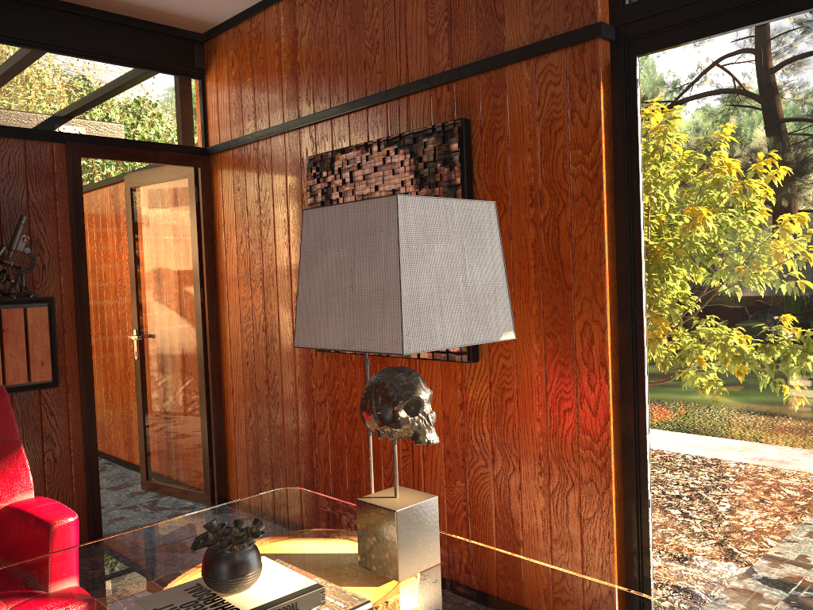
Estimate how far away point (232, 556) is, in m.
1.14
